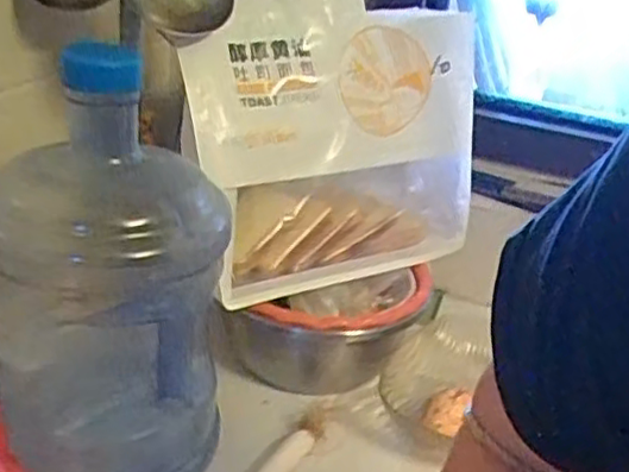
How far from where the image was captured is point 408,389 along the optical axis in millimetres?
852

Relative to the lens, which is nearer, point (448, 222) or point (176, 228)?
point (176, 228)

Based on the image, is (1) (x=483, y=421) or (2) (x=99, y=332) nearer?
(1) (x=483, y=421)

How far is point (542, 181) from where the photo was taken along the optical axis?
1123 mm

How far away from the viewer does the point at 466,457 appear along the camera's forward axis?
1.296ft

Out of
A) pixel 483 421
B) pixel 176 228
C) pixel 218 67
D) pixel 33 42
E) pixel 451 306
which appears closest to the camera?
pixel 483 421

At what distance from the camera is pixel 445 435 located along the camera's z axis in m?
0.765

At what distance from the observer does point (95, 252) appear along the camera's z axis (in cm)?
56.5

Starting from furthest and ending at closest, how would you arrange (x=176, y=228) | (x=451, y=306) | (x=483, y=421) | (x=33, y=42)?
(x=451, y=306)
(x=33, y=42)
(x=176, y=228)
(x=483, y=421)

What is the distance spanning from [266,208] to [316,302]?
0.115 m

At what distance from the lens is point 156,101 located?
860mm

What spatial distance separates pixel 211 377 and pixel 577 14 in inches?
26.11

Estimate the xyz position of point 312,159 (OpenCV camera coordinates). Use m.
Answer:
(-0.002, -0.080, 0.828)

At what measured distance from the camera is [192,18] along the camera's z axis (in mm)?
893

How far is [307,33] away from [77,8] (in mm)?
230

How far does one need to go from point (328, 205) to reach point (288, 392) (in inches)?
8.12

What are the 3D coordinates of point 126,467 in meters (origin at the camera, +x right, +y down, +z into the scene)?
(-0.158, 0.195, 0.666)

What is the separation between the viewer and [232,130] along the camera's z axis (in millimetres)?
785

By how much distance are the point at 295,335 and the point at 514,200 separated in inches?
17.71

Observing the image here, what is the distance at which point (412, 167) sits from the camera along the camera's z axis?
89.1 centimetres

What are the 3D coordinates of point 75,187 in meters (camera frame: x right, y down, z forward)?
(-0.176, -0.036, 0.587)

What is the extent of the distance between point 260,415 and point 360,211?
245 millimetres

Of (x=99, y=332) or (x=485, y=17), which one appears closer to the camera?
(x=99, y=332)
